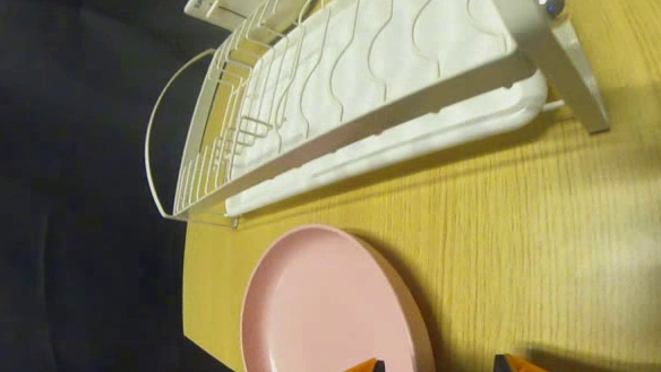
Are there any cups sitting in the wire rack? No, there are no cups in the rack.
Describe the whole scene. A pink plate lies on a light wooden table next to a white wire dish rack with a white tray beneath it. Orange-and-black gripper tips poke in at the bottom edge, and a dark area fills the left side.
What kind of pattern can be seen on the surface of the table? The table has a streaky wood-grain pattern.
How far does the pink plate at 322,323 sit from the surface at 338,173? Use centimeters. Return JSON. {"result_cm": 12.8}
